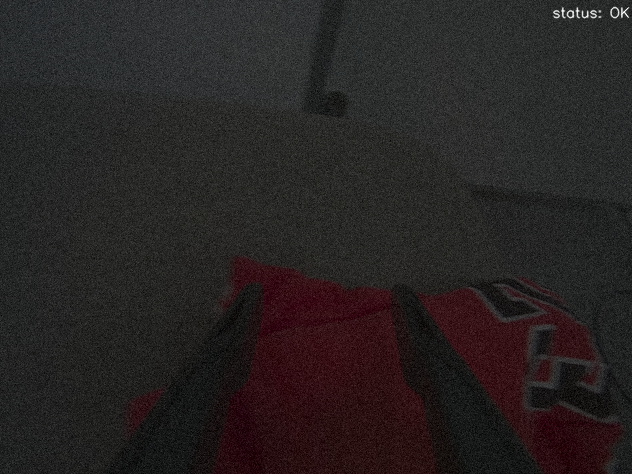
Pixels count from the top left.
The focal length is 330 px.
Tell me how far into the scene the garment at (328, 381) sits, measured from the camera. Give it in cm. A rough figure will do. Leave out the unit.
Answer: 15
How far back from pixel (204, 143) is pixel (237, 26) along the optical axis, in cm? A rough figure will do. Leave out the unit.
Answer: 10
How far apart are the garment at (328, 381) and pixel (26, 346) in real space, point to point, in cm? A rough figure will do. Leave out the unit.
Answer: 14
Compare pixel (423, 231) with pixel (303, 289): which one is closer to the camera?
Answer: pixel (303, 289)
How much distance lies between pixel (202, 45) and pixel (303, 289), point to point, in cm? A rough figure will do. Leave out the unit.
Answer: 34
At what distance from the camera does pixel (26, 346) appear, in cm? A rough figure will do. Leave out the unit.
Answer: 14
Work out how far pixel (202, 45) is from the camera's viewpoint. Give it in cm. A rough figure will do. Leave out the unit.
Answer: 37
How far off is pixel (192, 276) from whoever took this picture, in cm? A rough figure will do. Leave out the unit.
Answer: 18
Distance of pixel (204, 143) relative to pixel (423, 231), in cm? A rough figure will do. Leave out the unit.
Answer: 19
